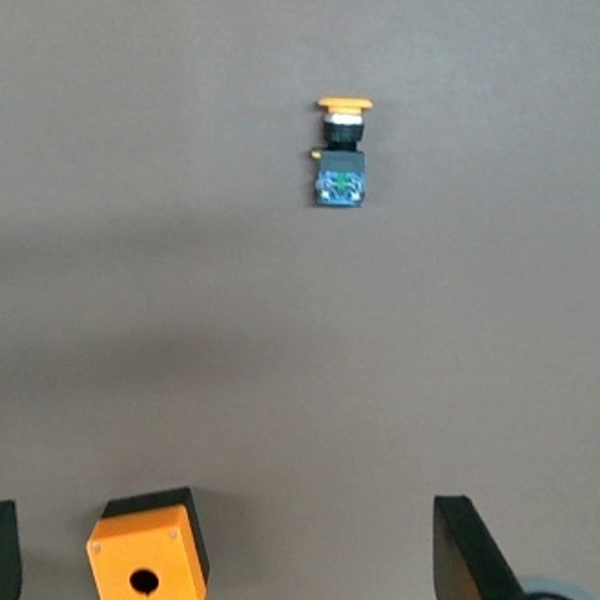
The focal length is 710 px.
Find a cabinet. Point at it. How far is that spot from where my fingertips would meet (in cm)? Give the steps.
Where the fingertips would meet: at (226, 511), depth: about 16.4 cm
Cabinet: at (148, 560), depth: about 52.0 cm
Ahead = object depth - fingertip depth = 52.0 - 16.4 = 35.6 cm
Right of the fingertips: about -8.1 cm
Down from the fingertips: about 16.7 cm
Straight-line distance = sqrt(ahead^2 + right^2 + down^2) = sqrt(35.6^2 + (-8.1)^2 + 16.7^2) = 40.1 cm
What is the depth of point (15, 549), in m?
0.147
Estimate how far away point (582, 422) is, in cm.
55.7
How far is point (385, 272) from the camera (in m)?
0.541
